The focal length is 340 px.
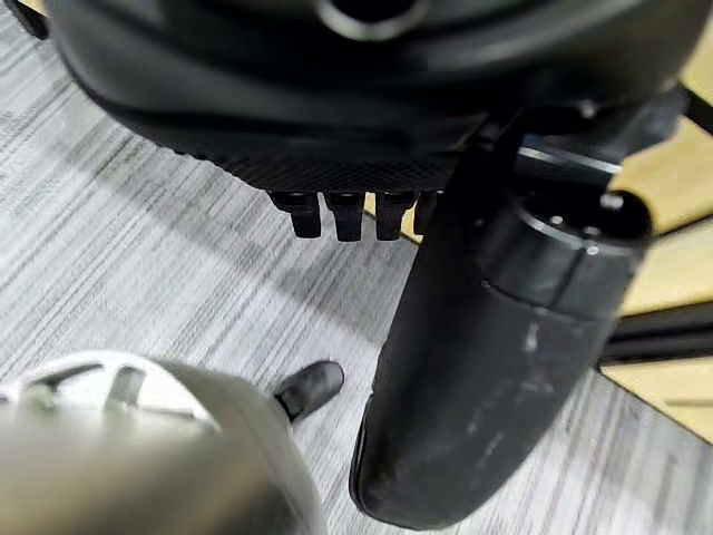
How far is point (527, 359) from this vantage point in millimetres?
54

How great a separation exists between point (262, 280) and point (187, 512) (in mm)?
543

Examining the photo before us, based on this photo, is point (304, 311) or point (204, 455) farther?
point (304, 311)

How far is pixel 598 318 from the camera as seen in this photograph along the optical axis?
49 mm

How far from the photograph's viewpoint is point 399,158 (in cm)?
6.7

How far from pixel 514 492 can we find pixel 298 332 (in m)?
0.496

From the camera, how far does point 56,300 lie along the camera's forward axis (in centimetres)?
55.3

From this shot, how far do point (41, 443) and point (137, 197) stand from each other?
637 millimetres

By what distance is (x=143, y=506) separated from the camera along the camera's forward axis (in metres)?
0.095

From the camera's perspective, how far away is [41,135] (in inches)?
24.23

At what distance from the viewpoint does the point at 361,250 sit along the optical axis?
66.3 cm

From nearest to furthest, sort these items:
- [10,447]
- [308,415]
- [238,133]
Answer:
1. [238,133]
2. [10,447]
3. [308,415]

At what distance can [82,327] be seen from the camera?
0.550 m

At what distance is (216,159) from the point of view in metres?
0.074

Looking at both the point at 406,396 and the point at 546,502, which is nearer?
the point at 406,396

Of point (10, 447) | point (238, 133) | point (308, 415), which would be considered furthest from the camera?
point (308, 415)

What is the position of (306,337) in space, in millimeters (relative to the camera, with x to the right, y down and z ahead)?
(-120, 96, 605)

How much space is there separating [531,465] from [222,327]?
0.628 meters

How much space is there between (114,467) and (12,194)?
2.502 feet

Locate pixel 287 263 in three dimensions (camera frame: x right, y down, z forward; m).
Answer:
(-0.161, -0.038, 0.632)

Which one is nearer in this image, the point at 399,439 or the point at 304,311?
the point at 399,439

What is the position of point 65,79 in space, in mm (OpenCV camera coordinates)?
(-608, -403, 650)

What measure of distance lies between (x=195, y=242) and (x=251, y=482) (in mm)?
575
